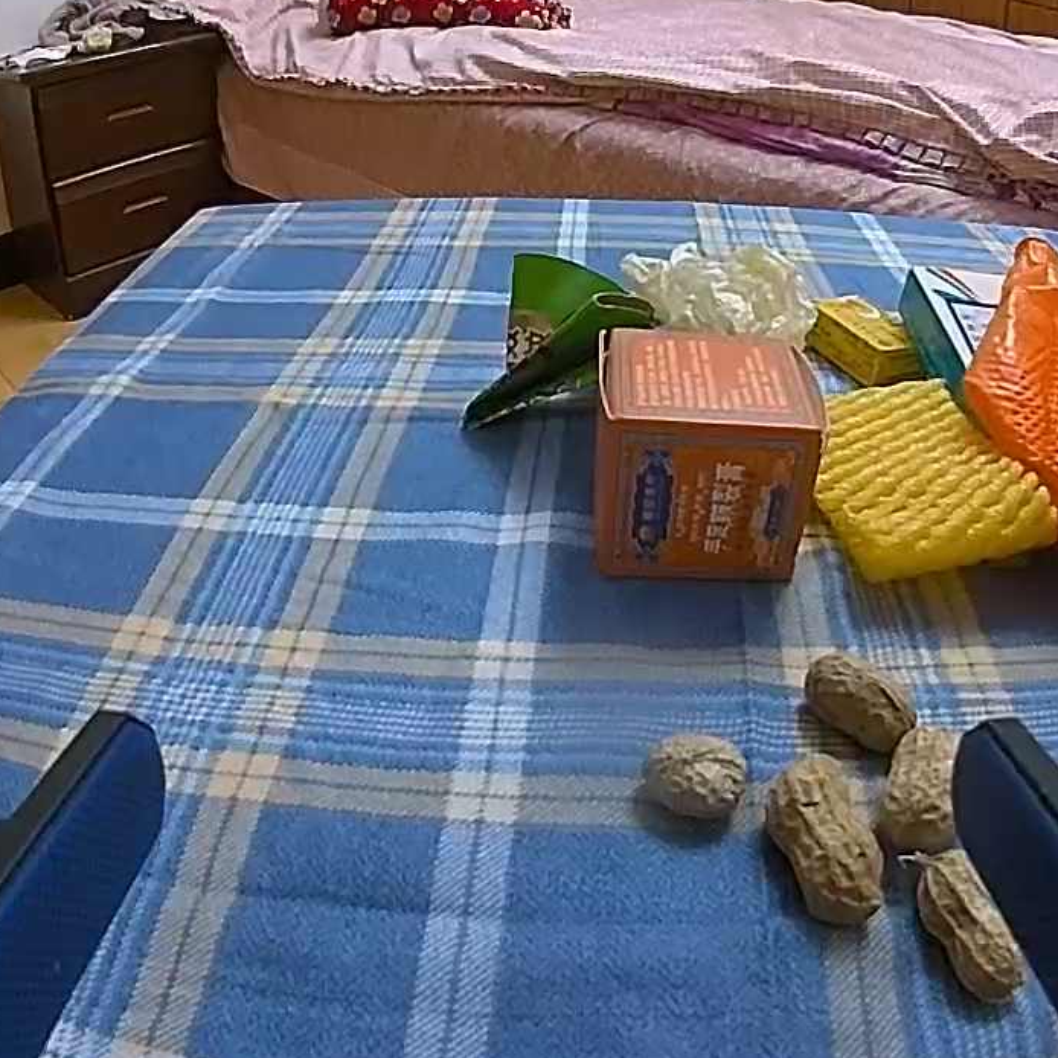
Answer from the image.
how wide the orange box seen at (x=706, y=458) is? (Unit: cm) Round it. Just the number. 5
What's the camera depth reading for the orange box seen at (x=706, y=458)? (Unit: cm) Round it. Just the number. 20
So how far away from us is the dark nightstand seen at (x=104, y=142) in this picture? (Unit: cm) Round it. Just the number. 158
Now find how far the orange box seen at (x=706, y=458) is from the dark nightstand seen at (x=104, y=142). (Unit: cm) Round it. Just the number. 176
